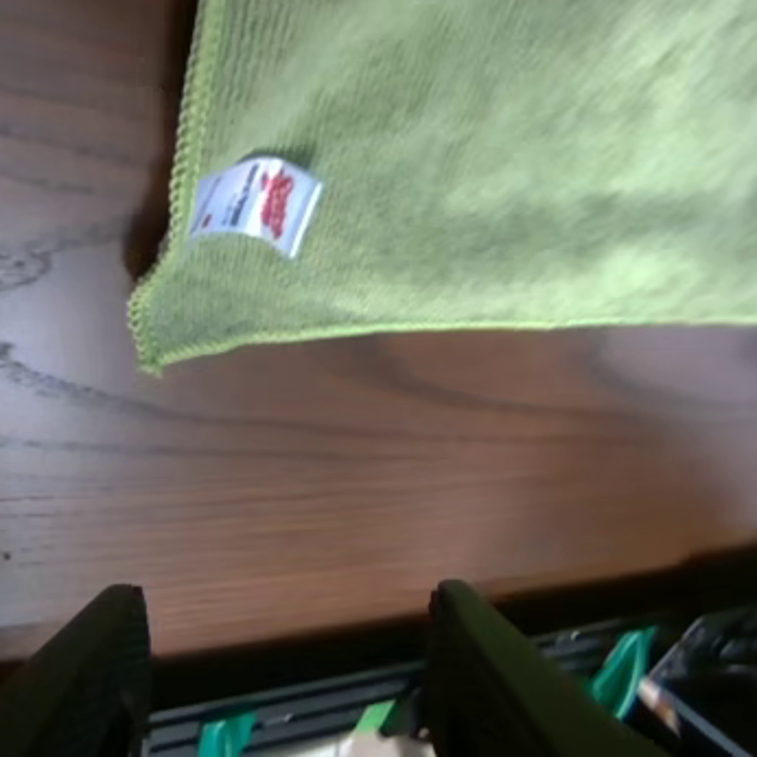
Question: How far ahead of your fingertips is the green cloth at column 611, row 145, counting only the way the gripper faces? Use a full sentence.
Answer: The approach-axis offset between the TCP and the green cloth at column 611, row 145 is 14.0 centimeters.

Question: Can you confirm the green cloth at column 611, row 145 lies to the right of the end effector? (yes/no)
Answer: yes

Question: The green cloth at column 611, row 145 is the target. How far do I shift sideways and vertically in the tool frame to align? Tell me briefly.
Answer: Go 9.7 centimeters right and 3.9 centimeters up.

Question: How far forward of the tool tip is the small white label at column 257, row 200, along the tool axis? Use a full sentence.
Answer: Only counting the approach direction, the small white label at column 257, row 200 is forward of the fingertip plane by 9.8 centimeters.

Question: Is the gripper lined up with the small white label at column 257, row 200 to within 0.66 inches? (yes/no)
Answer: no

